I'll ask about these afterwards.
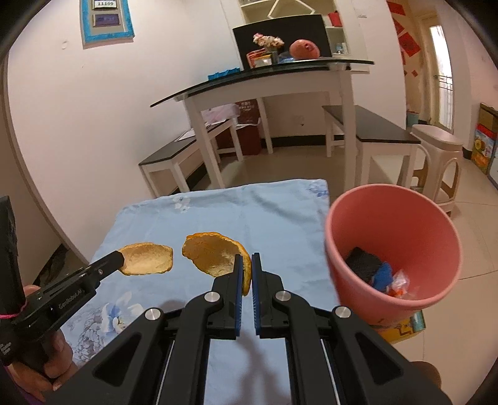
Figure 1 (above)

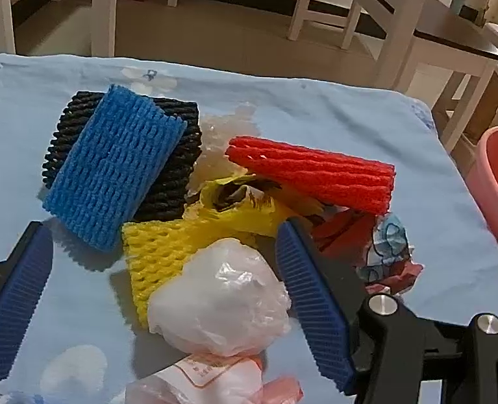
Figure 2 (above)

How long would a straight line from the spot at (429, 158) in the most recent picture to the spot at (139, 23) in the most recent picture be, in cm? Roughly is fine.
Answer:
142
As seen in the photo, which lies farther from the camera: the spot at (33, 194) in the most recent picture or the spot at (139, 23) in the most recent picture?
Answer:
spot at (139, 23) in the most recent picture
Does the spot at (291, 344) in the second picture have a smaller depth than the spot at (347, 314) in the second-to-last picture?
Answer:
No.
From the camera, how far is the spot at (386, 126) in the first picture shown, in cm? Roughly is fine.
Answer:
70
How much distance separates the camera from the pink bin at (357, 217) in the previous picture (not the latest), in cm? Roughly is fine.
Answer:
29
